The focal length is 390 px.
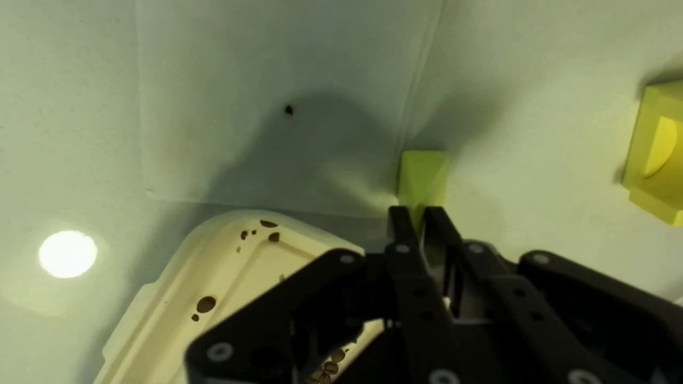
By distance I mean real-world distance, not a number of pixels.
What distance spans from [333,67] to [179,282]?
0.388 ft

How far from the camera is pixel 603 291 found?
104mm

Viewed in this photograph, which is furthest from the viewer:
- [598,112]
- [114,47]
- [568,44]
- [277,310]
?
[598,112]

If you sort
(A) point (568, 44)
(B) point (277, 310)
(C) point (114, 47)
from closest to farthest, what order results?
(B) point (277, 310) → (C) point (114, 47) → (A) point (568, 44)

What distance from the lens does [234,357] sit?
0.083m

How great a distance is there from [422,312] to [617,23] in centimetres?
18.5

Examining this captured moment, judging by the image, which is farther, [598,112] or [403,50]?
[598,112]

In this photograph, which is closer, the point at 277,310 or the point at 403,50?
the point at 277,310

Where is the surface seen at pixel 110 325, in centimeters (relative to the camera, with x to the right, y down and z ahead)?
(-13.5, 7.7, 22.7)

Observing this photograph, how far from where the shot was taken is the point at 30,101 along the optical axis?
0.165 metres

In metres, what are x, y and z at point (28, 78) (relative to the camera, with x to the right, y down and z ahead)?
(-0.129, -0.047, 0.160)

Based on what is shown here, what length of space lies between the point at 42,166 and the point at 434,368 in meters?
0.192

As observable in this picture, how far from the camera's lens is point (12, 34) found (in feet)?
0.500

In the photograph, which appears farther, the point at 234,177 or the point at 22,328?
the point at 22,328

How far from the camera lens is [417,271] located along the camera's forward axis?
11.4 centimetres

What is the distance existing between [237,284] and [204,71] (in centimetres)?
11.8

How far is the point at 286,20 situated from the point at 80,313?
0.195m

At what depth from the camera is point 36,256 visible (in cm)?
19.9

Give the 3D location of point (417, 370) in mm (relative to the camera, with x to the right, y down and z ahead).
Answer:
(13, 32, 71)

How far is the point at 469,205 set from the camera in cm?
22.5

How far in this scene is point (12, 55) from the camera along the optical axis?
15.6 centimetres

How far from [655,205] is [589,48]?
0.293 ft

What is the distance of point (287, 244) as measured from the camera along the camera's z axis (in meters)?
0.215
